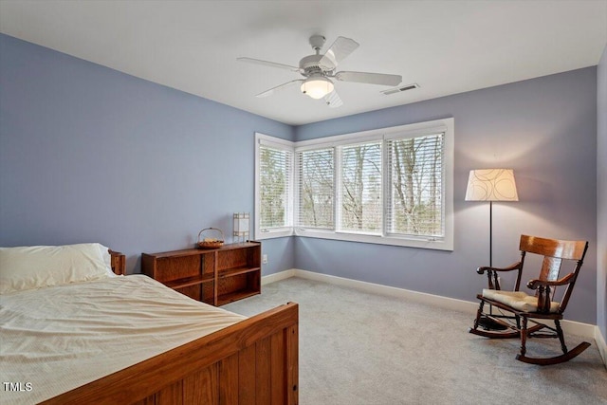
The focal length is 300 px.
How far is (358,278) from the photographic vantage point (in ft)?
14.4

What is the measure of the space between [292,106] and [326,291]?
2606mm

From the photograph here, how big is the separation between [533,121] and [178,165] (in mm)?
3926

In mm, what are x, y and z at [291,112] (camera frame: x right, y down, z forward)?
(-173, -1314, 4391)

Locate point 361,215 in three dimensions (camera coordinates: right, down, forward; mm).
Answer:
(860, 196, 4441)

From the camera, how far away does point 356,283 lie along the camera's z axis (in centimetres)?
439

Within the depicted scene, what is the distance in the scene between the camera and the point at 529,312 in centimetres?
241

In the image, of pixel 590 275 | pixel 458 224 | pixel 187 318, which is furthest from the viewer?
pixel 458 224

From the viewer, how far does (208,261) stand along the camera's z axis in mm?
3834

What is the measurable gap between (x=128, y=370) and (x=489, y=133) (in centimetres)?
381

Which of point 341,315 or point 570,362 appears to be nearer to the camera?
point 570,362

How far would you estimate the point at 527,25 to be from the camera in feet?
7.30

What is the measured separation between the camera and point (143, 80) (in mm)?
3273

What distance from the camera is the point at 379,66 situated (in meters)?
2.92

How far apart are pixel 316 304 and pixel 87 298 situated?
240cm

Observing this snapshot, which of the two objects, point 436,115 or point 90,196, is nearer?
point 90,196

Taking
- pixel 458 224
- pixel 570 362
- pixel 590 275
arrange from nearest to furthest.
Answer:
pixel 570 362 < pixel 590 275 < pixel 458 224

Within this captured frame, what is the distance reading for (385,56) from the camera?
107 inches

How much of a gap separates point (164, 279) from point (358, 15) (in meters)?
3.24

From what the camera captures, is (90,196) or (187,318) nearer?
(187,318)

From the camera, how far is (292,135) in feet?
16.9

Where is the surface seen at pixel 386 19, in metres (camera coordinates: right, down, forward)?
(0.60, -1.32, 2.18)

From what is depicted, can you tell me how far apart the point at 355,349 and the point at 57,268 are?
97.1 inches
